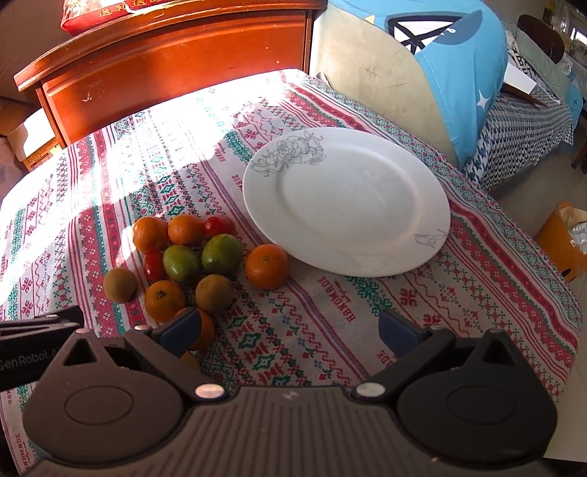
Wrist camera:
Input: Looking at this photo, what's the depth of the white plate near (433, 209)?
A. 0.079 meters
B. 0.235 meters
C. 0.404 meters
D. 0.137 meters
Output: B
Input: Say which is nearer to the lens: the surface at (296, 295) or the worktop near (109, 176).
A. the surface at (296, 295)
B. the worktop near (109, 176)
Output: A
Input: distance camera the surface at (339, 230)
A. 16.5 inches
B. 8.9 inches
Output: B
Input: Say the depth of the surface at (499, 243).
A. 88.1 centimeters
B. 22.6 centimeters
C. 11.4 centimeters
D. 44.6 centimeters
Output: B
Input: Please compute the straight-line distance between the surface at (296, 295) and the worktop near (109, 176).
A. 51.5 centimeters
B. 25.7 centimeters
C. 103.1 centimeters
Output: B
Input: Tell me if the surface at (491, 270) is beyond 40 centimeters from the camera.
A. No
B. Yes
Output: A
